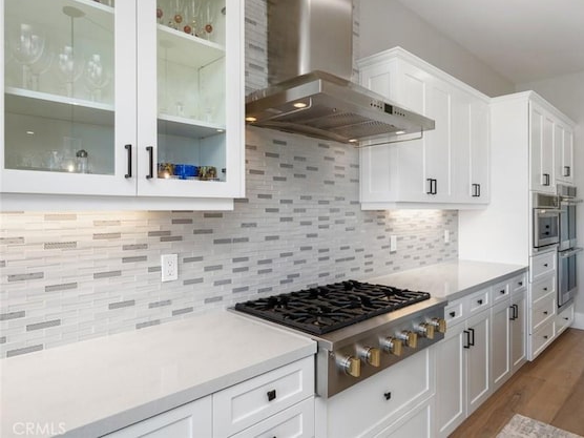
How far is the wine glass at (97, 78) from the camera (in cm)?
119.7
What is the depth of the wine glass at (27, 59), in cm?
107.7
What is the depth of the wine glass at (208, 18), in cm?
152.7
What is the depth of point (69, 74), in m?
1.16
